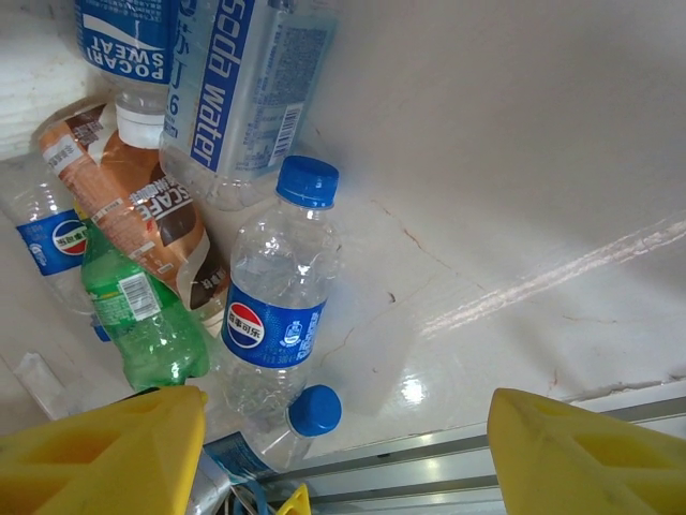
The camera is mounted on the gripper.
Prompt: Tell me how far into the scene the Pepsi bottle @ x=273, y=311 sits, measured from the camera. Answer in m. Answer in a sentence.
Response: The Pepsi bottle @ x=273, y=311 lies at roughly 0.221 meters from the camera.

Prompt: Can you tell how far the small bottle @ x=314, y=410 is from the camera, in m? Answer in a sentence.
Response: In camera coordinates, the small bottle @ x=314, y=410 has a depth of 0.263 meters.

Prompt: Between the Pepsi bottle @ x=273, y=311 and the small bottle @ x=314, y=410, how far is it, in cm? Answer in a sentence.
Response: The direct distance between the small bottle @ x=314, y=410 and the Pepsi bottle @ x=273, y=311 works out to 8.2 centimeters.

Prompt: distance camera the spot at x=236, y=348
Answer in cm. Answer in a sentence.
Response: The camera is separated from the spot at x=236, y=348 by 23.8 centimeters.

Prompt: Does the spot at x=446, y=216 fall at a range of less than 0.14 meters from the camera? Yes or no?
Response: no

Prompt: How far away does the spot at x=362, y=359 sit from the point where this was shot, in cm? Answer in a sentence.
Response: Relative to the camera, the spot at x=362, y=359 sits at a depth of 27.8 centimeters.

